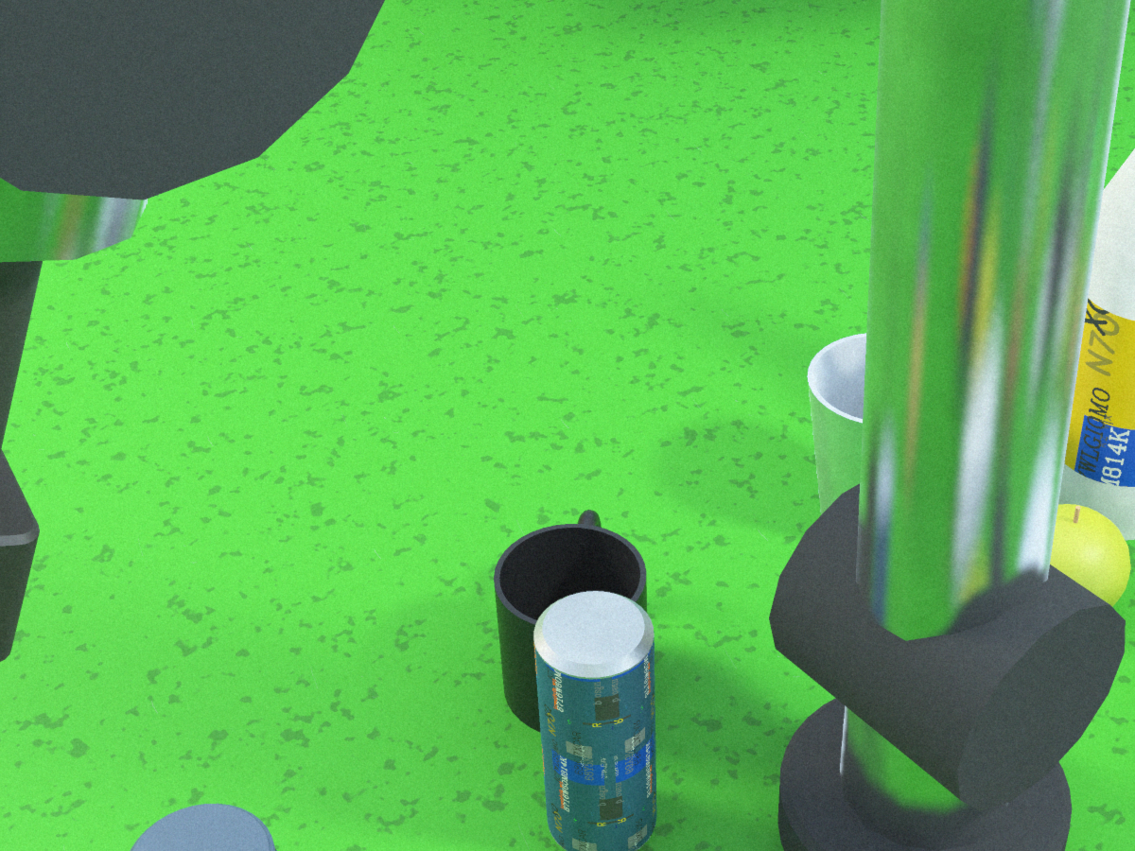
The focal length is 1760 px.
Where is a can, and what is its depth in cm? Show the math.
Position in the image: (597, 720)
Opposite edges: (540, 722), (655, 720)
Span in pixels = √((655 - 540)² + (722 - 720)²) = 115 px
Physical span ≈ 5.1 cm
Depth = focal length · physical span / span in pixels = 1760 · 5.1 / 115 = 78.1 cm
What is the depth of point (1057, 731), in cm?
74.9
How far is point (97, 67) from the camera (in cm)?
29.2
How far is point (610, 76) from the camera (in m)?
1.46
